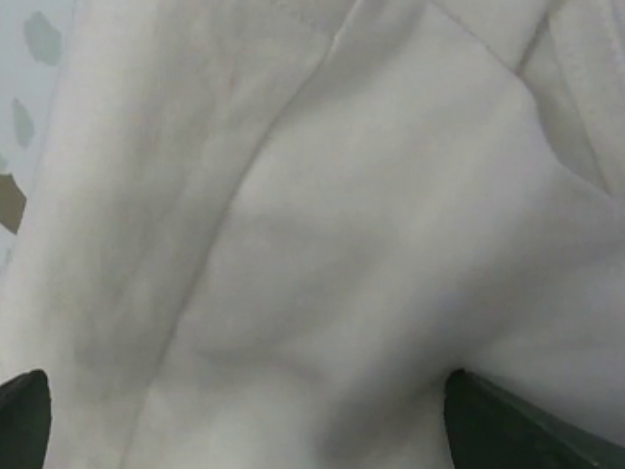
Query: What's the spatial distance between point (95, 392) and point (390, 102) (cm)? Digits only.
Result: 11.0
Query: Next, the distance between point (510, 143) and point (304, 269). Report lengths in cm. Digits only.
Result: 4.9
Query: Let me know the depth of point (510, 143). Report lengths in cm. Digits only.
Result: 13.3
